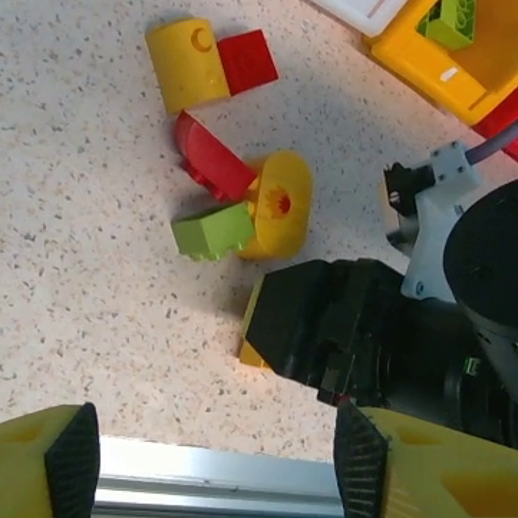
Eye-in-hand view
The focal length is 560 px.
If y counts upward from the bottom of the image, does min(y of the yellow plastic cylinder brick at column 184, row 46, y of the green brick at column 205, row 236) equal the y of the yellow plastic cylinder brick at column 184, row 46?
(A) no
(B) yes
A
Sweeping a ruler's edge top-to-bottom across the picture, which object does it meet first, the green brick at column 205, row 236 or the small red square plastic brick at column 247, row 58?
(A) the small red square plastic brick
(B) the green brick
A
